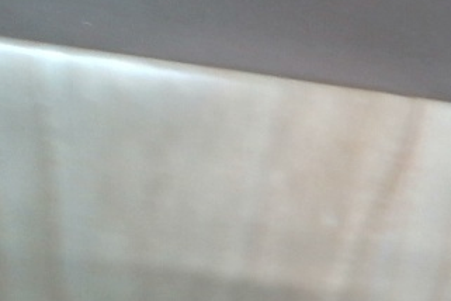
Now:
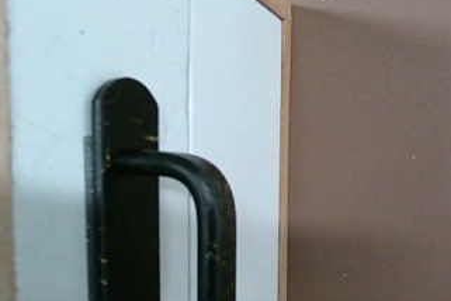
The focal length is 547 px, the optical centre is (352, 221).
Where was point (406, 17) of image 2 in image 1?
out of view
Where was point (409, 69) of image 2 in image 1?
out of view
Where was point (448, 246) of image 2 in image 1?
out of view
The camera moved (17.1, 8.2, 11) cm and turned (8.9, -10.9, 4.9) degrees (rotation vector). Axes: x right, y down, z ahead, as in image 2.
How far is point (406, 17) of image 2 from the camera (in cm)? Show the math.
Match in image 1: out of view, so can't triangulate
Depth by eye ≈ 29.3 cm
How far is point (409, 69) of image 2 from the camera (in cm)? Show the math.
Match in image 1: out of view, so can't triangulate
Depth by eye ≈ 29.6 cm
